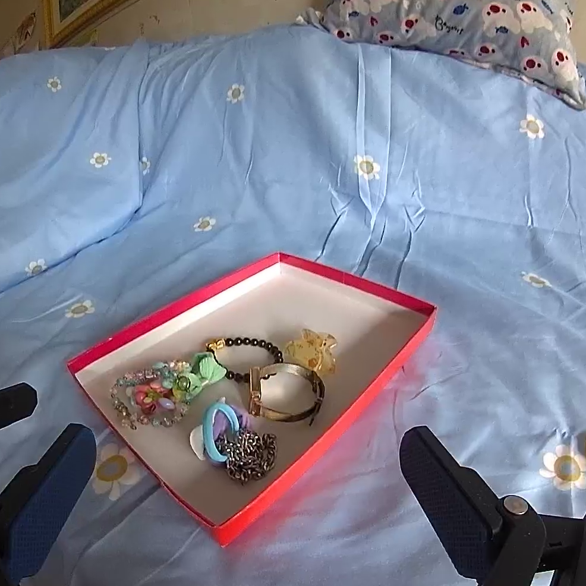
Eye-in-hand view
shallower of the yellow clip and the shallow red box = shallow red box
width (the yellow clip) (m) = 0.039
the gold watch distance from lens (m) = 0.281
